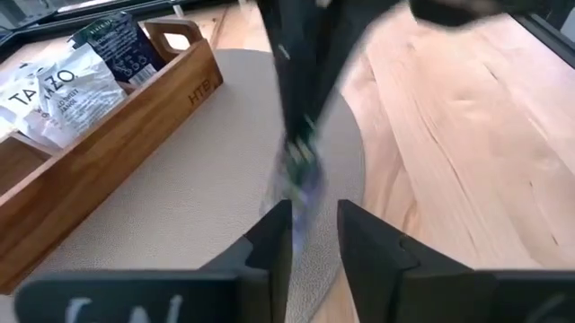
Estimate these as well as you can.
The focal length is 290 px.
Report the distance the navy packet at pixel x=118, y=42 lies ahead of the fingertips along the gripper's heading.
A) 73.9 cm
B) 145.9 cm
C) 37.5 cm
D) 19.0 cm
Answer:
D) 19.0 cm
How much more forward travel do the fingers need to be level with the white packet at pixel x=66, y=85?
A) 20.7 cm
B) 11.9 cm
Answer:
B) 11.9 cm
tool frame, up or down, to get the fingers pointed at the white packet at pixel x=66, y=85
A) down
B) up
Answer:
B) up
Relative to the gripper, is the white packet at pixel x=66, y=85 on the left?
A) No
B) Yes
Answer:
B) Yes
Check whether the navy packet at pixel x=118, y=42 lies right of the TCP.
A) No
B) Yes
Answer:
A) No
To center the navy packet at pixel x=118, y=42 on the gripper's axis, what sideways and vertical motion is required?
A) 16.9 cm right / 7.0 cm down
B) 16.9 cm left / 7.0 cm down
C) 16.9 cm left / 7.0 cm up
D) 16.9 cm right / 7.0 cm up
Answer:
C) 16.9 cm left / 7.0 cm up
